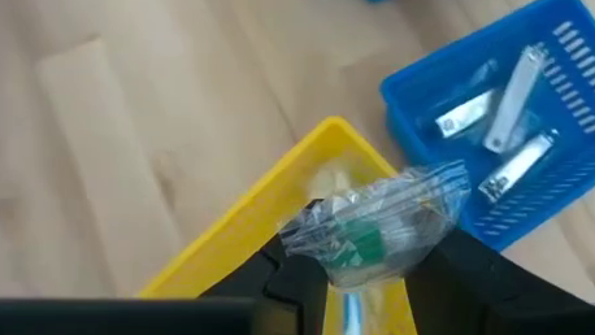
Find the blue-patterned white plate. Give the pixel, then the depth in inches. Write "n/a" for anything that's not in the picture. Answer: n/a
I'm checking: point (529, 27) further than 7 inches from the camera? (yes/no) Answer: yes
